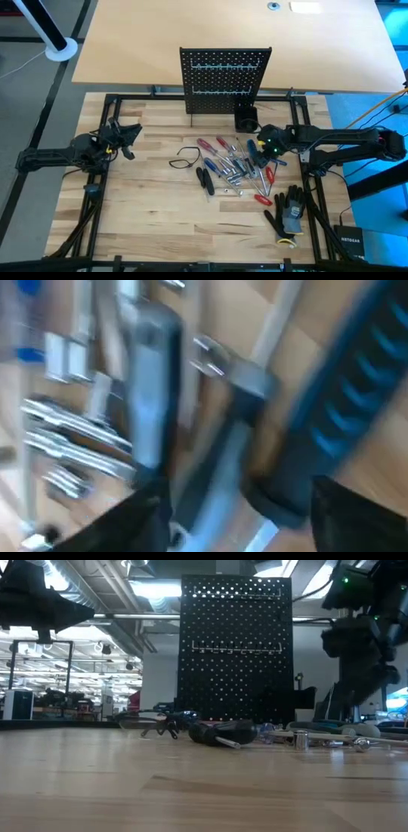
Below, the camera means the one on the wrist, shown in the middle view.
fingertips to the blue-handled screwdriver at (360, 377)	6.6 cm
